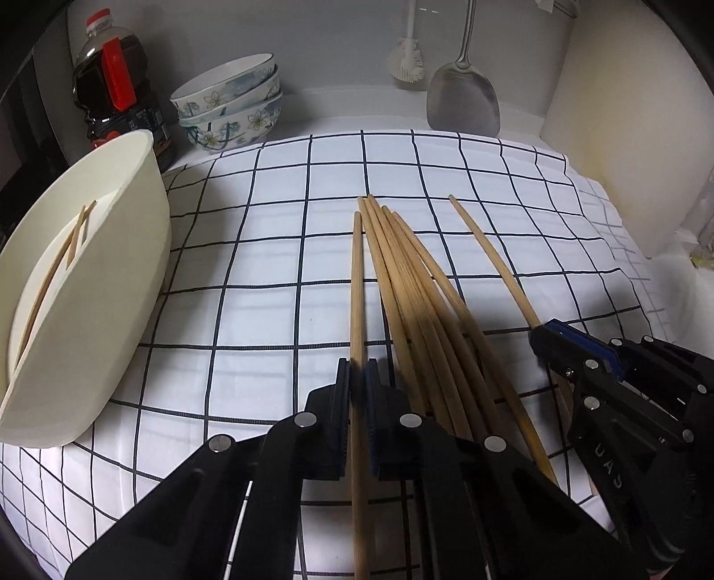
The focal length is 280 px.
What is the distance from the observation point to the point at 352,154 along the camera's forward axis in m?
0.209

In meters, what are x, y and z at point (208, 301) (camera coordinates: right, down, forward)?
(-0.089, 0.002, 0.146)

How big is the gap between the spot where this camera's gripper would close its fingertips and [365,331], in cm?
2.0

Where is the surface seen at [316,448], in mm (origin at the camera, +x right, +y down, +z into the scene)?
(-12, 42, 68)

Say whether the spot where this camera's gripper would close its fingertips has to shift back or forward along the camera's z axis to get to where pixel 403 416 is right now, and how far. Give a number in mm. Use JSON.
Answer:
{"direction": "back", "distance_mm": 52}

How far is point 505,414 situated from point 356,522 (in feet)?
0.282

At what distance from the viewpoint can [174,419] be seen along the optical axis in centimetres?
10.8

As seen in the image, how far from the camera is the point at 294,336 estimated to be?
0.137 m

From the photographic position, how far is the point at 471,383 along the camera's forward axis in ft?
0.393

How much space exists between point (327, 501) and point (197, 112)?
30.0 cm

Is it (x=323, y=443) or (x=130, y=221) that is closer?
(x=323, y=443)

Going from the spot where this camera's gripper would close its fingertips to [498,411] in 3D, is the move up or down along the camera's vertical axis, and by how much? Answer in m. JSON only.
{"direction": "down", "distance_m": 0.019}

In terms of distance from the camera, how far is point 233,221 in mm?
183

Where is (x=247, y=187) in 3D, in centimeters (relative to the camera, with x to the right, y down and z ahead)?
(-8.9, -9.0, 19.7)

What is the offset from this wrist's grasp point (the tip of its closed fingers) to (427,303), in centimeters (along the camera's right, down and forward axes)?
(3.8, -3.2, 1.3)

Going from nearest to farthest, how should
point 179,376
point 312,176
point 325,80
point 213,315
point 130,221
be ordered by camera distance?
1. point 130,221
2. point 179,376
3. point 213,315
4. point 312,176
5. point 325,80

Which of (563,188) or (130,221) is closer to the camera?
(130,221)

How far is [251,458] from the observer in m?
0.065

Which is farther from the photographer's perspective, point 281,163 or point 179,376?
point 281,163

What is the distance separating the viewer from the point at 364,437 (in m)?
0.110

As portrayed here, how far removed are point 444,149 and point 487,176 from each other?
0.153ft

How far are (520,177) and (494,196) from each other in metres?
0.052

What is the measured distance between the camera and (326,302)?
14.7 centimetres

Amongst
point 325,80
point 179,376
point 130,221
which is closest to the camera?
point 130,221

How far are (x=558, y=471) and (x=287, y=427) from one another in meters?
0.140

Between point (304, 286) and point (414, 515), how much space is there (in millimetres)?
132

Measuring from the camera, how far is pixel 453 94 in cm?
21.0
